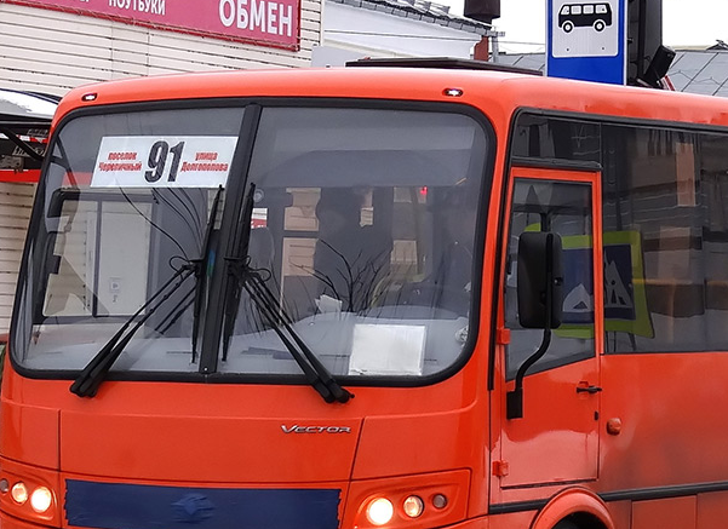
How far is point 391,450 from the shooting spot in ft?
29.4

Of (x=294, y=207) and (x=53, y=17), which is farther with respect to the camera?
(x=53, y=17)

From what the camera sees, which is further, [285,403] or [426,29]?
[426,29]

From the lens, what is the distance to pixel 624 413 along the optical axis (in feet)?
33.3

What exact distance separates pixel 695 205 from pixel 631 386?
1161 millimetres

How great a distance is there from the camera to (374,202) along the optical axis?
30.7ft

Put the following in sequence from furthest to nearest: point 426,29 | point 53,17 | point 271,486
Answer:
1. point 426,29
2. point 53,17
3. point 271,486

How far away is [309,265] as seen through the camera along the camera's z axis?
9.31 m

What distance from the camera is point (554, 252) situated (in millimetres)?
9095

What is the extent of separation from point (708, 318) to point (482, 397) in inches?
86.7

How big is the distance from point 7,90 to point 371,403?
12409 mm

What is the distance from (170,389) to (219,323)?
0.34 metres

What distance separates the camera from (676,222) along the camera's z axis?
10689 mm

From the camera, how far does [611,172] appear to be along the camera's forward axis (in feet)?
33.5

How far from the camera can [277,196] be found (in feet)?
31.1

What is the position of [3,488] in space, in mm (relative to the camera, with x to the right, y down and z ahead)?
(-1580, 982, 9847)

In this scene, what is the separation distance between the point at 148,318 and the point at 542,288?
1.70 m

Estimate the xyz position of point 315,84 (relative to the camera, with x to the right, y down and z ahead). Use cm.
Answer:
(-21, -78, 960)

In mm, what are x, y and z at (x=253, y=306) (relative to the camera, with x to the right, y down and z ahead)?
(-460, 177, 9330)

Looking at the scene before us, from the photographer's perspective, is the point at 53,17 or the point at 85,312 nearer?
the point at 85,312

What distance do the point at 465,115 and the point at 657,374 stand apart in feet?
5.79

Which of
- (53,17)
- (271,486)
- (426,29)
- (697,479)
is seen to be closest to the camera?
(271,486)

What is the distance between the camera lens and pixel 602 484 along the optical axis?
9.93m
